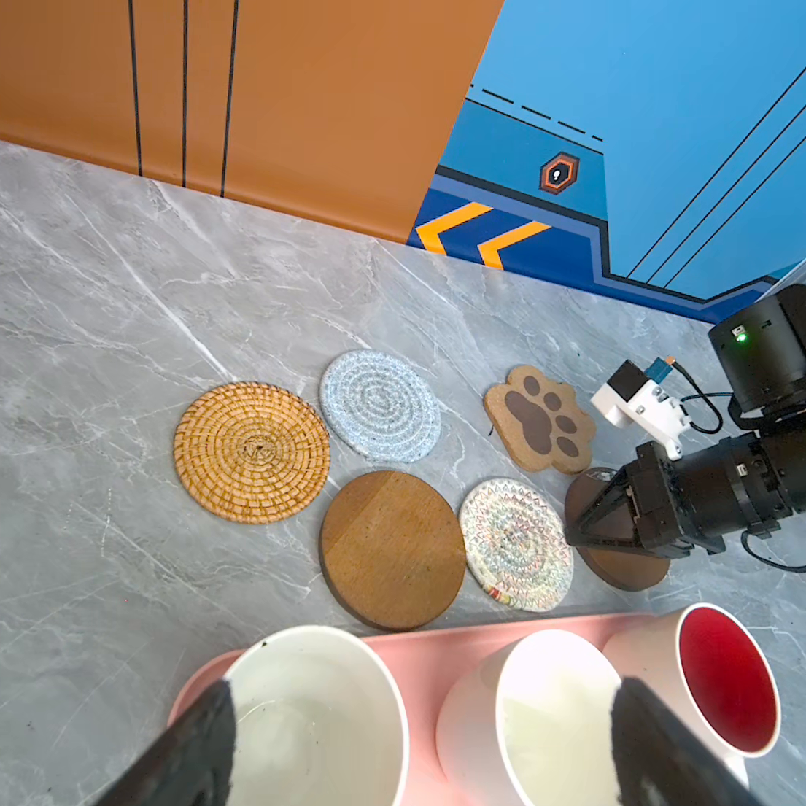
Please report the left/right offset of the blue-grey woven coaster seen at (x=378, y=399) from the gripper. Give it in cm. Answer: left: 3.6 centimeters
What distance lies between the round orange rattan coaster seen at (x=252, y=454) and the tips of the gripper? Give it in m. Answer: 0.285 meters
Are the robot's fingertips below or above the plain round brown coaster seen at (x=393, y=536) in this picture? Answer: below
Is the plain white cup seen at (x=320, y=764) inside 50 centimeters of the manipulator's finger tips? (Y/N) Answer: Y
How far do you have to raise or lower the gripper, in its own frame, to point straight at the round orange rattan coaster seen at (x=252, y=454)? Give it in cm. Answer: down: 8.3 centimeters
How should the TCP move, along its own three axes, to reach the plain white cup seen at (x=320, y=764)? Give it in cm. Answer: left: 5.4 centimeters, down: 17.5 centimeters, forward: 9.6 centimeters
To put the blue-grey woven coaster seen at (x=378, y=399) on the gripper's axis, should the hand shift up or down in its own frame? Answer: down
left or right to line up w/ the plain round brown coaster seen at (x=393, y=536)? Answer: left
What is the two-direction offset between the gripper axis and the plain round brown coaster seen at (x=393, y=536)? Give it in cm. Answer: left: 2.1 centimeters, down: 13.5 centimeters
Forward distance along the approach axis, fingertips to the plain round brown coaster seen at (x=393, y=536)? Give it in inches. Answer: 8.8 inches
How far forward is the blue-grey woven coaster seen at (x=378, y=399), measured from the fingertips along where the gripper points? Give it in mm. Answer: 324 millimeters
